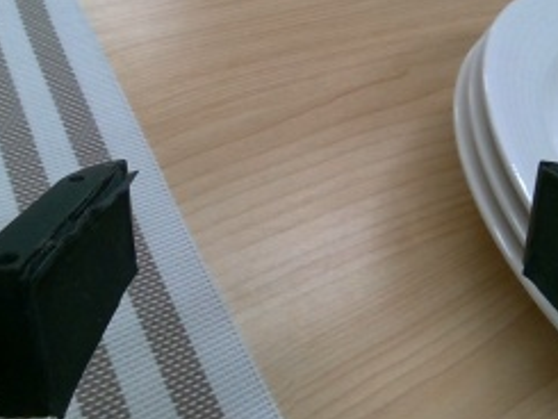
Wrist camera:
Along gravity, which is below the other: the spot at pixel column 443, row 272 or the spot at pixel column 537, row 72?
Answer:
It's the spot at pixel column 443, row 272.
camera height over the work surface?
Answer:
The camera is at 15.7 centimetres.
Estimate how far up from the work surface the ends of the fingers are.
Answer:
The tips are 6.5 centimetres up.
